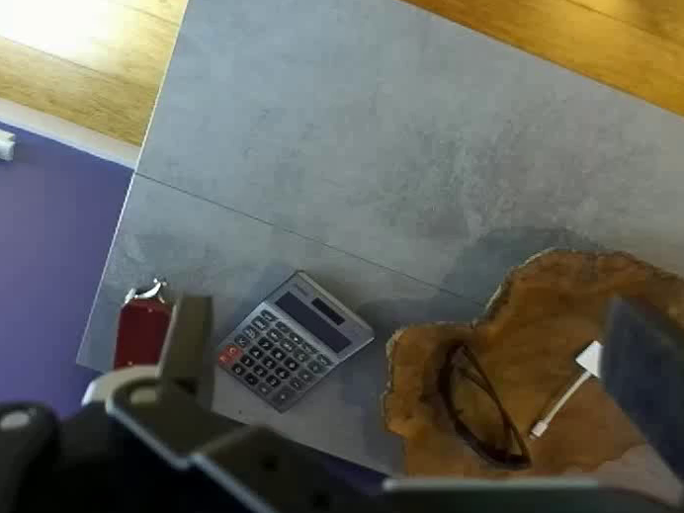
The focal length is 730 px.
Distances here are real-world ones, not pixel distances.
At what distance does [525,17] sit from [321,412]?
3.041 ft

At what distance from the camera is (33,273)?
0.924m

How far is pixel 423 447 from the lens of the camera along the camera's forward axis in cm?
71.8

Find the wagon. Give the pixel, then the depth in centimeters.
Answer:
[141,331], 66.3 centimeters

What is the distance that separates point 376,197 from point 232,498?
0.579 metres

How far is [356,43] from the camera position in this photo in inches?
23.78

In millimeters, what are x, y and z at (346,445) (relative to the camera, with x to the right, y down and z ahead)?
(3, 198, 767)

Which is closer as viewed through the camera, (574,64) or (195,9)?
(195,9)

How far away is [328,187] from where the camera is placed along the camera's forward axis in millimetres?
655

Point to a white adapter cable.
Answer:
(562, 400)

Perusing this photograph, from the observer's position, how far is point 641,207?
0.665 m

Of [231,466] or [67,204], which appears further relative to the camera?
[67,204]

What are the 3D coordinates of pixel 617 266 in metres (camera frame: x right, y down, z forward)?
(0.227, 0.008, 0.630)

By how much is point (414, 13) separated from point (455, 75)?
0.062 m

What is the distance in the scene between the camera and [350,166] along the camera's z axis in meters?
0.647

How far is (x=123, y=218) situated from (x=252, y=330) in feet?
0.534

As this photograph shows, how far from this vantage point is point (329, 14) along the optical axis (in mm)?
594

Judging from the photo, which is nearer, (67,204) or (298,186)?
(298,186)

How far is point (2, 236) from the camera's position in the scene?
983 mm
